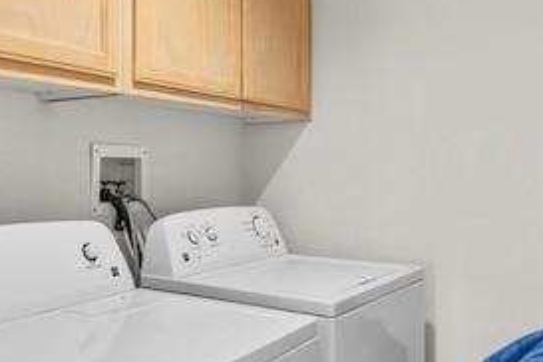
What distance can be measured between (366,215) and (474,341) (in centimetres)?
60

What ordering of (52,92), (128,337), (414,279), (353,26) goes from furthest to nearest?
(353,26), (414,279), (52,92), (128,337)

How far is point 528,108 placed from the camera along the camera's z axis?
81.9 inches

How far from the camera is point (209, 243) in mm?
1958

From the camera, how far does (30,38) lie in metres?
1.23

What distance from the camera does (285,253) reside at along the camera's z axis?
233 centimetres

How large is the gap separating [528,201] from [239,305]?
3.74ft

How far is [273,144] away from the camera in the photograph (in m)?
2.59

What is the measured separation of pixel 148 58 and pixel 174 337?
752 mm

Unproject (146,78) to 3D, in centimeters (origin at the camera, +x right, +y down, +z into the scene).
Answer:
(-35, -29, 155)

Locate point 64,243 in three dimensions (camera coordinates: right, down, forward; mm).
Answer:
(-556, 163, 1509)

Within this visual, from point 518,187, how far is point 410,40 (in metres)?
0.68

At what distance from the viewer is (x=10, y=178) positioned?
1609mm

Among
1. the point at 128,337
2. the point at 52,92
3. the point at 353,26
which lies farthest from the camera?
the point at 353,26

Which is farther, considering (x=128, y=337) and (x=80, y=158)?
(x=80, y=158)

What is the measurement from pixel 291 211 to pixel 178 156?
603 mm

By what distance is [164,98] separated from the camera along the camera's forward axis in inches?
65.7

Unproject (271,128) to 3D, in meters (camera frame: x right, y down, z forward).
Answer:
(-0.01, -0.25, 2.60)

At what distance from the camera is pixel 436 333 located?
2.27 meters

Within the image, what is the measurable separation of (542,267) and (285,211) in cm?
102

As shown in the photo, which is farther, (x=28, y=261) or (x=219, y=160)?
(x=219, y=160)

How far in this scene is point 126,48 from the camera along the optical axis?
1493 mm

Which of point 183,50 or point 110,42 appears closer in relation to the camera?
point 110,42
